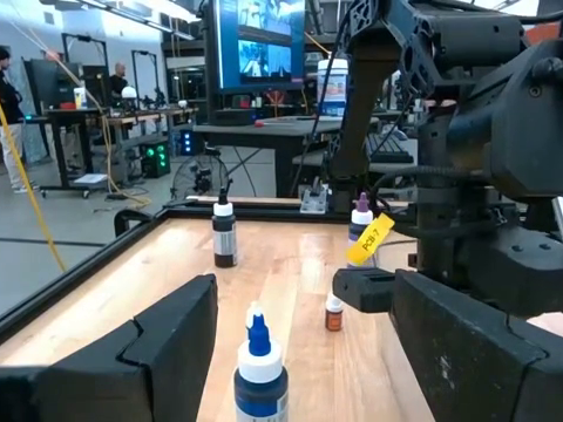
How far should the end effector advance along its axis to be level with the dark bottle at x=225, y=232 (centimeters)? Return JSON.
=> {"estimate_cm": 40.7}
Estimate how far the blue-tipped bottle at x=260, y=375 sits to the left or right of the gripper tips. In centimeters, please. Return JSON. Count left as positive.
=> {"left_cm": 1.4}
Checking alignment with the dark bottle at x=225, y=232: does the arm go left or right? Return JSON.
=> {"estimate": "left"}
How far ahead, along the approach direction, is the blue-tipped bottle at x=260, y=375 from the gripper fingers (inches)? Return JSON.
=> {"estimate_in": 3.3}
